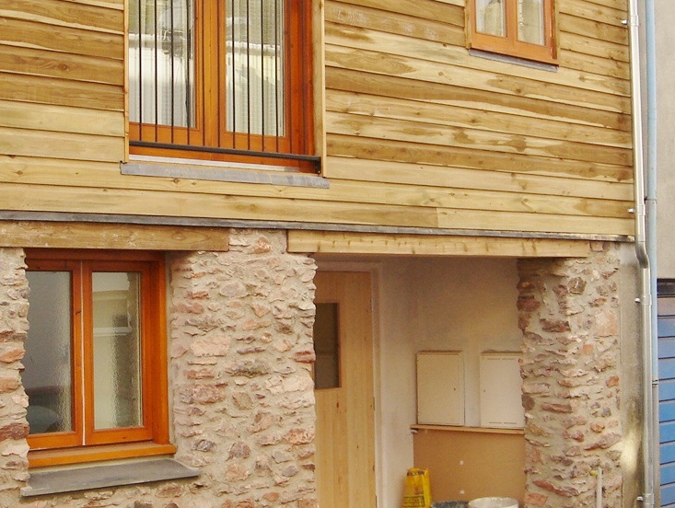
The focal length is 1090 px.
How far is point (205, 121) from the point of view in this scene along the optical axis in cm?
683

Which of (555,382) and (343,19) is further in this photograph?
(555,382)

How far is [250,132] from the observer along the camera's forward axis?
705 centimetres

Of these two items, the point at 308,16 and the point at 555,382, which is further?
the point at 555,382

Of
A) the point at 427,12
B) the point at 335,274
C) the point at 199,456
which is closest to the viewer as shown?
the point at 199,456

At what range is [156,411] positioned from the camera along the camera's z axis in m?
6.60

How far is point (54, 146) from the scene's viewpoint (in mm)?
5894

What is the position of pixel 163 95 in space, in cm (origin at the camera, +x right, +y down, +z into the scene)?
(-107, -98, 669)

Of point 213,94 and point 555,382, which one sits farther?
point 555,382

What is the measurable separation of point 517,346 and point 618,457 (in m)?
1.20

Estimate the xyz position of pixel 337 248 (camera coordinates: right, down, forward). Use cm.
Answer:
(0, -4, 722)

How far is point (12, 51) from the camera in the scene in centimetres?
577

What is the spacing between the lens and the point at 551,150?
8781 millimetres

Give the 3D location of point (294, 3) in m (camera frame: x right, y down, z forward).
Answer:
(-0.29, -1.68, 7.31)

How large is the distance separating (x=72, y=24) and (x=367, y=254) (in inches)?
103

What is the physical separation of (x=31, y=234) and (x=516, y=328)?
496 centimetres

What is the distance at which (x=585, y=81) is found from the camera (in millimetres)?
9130

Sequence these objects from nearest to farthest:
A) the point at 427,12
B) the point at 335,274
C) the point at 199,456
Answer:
the point at 199,456 < the point at 427,12 < the point at 335,274

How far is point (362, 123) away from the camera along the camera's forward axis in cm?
740

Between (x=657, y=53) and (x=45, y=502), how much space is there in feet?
22.5

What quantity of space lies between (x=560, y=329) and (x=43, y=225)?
4.59 meters

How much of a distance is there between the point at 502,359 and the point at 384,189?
2.68 m

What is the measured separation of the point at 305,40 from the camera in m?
7.30
